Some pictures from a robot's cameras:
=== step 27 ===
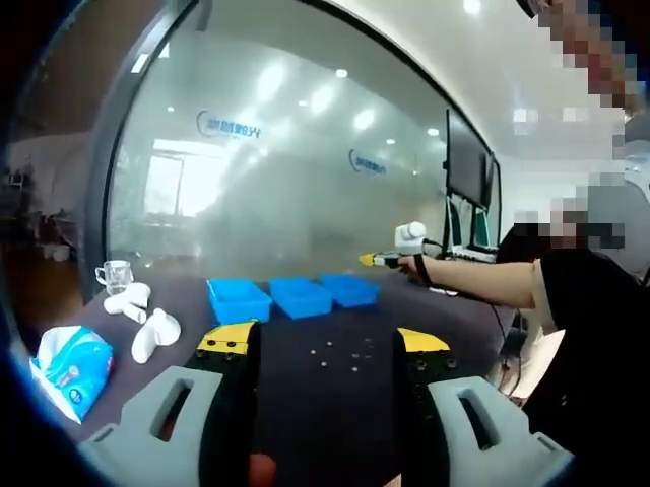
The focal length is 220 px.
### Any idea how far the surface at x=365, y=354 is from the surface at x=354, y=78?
1152 millimetres

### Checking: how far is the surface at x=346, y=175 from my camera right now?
912 millimetres

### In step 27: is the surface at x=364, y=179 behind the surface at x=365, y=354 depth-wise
Yes

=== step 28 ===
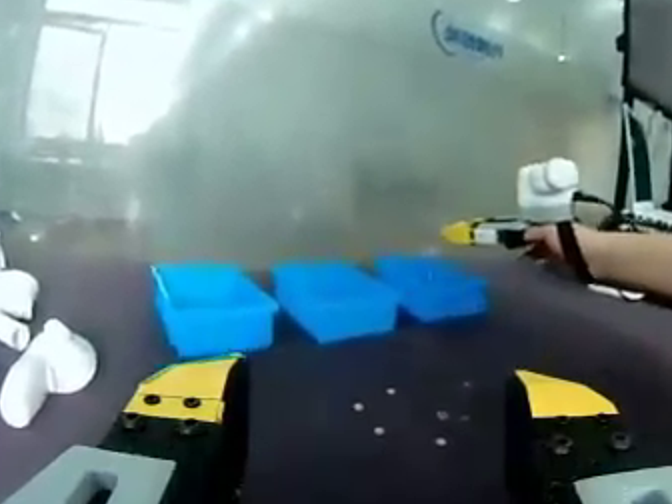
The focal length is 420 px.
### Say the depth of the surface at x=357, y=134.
812 millimetres

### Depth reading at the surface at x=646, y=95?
681 millimetres

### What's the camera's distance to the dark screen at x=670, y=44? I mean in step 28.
711 millimetres

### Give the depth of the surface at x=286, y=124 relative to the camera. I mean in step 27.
727 millimetres

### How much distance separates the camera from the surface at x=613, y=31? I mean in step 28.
1183 millimetres

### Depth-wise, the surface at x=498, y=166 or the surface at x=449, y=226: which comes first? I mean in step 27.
The surface at x=449, y=226

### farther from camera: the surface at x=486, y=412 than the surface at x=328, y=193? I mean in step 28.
No

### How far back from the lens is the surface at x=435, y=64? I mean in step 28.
854 millimetres

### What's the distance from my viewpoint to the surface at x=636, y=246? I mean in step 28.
369 millimetres

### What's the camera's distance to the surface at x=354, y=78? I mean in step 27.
885 millimetres

